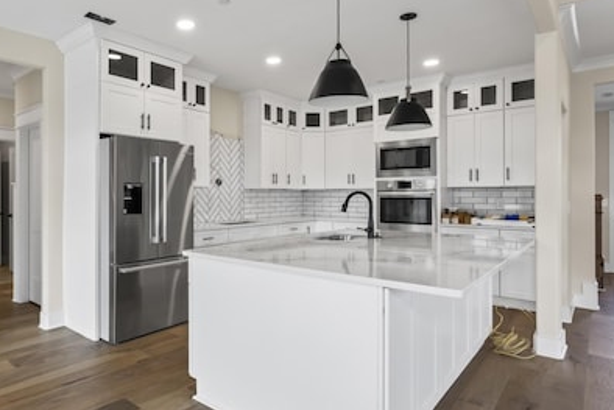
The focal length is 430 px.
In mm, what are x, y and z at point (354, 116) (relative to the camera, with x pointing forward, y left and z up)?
(5989, -590, 1204)

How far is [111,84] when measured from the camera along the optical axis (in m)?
3.38

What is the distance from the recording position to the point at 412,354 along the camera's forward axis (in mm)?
2071

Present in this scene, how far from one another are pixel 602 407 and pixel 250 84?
4341 millimetres

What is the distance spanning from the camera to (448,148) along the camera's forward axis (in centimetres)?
540

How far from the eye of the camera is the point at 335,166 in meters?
6.09

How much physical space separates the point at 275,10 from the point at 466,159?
3044 mm

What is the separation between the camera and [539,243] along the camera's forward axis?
142 inches

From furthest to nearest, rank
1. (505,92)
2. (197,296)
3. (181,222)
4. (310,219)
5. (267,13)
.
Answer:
(310,219) > (505,92) > (181,222) > (267,13) > (197,296)

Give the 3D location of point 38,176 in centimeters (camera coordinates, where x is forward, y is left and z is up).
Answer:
(409, 281, 29)

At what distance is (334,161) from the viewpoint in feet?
20.0

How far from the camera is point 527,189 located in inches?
214

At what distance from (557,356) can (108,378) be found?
126 inches

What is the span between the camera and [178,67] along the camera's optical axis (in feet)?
13.1

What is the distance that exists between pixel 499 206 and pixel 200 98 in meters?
3.72

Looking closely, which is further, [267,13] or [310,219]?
[310,219]

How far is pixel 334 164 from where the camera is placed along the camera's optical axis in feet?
20.0

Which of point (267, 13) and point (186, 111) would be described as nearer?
point (267, 13)

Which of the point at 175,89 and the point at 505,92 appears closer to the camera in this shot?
the point at 175,89

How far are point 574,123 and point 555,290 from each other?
226 cm

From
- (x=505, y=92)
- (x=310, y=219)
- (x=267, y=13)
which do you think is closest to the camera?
(x=267, y=13)

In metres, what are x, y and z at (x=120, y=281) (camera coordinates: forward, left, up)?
(3.31, 1.52, -0.62)

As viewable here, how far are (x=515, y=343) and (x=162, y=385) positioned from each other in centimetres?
282
